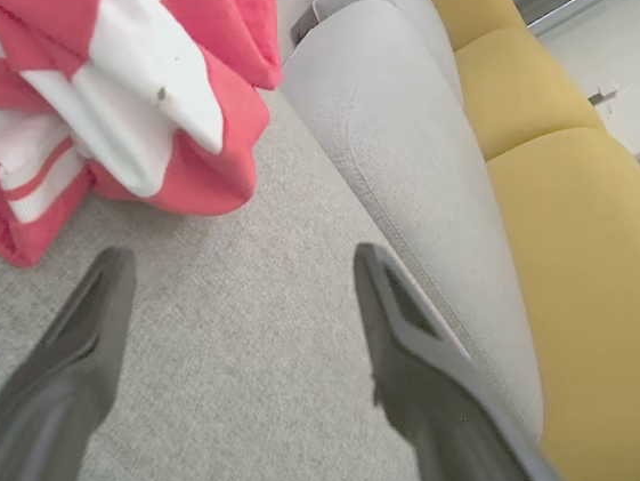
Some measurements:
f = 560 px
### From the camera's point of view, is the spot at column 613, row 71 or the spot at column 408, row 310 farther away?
spot at column 613, row 71

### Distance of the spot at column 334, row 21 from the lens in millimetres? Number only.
1394

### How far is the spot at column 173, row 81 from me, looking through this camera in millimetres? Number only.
135

